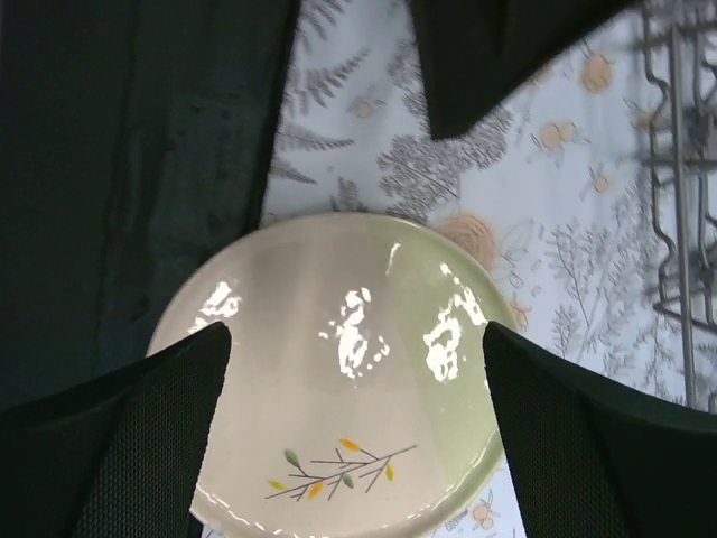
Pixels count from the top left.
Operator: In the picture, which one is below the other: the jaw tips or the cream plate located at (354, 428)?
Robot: The cream plate located at (354, 428).
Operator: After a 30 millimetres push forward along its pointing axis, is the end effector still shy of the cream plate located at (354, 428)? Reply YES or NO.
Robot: NO.
